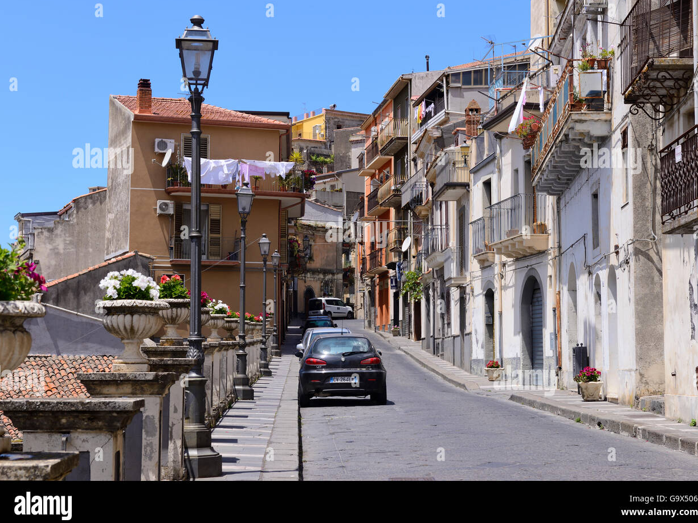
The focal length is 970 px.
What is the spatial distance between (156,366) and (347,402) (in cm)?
1225

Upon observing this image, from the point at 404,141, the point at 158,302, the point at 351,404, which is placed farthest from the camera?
the point at 404,141

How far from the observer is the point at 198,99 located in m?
10.8

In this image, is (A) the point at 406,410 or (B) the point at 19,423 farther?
(A) the point at 406,410

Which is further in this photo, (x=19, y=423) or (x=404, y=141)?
(x=404, y=141)

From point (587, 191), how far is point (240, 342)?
29.8 ft

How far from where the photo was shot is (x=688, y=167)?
1424cm

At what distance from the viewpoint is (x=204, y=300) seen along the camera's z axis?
68.9 ft

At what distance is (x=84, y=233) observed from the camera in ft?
162

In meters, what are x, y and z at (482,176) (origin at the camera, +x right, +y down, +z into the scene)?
(4.94, -3.17, 35.80)

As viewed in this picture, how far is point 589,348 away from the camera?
23977 mm

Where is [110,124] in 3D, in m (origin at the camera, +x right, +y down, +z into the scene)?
(-12.29, -7.09, 50.01)

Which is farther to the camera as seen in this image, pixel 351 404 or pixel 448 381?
pixel 448 381

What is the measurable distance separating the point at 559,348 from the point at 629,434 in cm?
1236

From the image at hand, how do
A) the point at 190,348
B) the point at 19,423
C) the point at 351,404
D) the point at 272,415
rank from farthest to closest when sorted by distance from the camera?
the point at 351,404, the point at 272,415, the point at 190,348, the point at 19,423

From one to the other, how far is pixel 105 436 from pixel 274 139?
4299cm

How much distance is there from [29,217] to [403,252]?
2256 centimetres

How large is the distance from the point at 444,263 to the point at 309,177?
32.6ft

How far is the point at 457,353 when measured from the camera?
38758 millimetres

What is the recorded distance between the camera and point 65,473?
15.0 feet

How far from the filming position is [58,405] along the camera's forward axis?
573 centimetres

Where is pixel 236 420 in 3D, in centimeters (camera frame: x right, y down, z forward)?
(-192, 272, 1660)

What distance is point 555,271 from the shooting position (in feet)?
90.8
